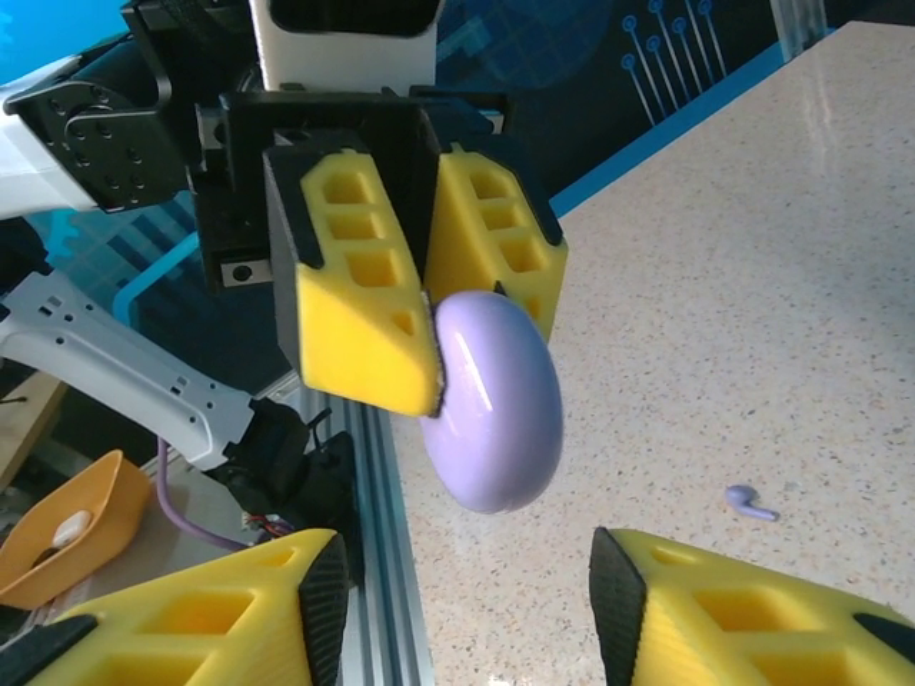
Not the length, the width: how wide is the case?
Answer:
About 2.4 cm
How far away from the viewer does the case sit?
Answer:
About 10.4 cm
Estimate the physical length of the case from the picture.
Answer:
About 4.5 cm
